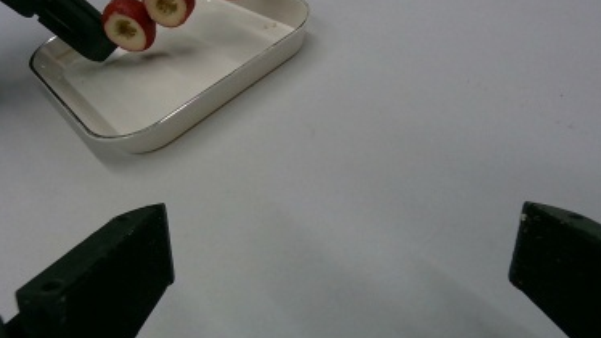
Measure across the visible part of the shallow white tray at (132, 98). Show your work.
True span ~ 14.4 cm
Edges: (58, 107), (303, 38)
Span in pixels = sqrt((303 - 58)**2 + (107 - 38)**2) = 255 px
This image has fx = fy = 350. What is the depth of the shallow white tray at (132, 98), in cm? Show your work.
Distance from the camera = focal length * true span / span in pixels = 350 * 14.4 / 255 = 19.8 cm
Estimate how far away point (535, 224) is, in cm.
8.1
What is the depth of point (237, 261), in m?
0.139
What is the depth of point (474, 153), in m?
0.154
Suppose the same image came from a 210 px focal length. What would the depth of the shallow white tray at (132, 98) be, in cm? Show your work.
Distance from the camera = focal length * true span / span in pixels = 210 * 14.4 / 255 = 11.9 cm
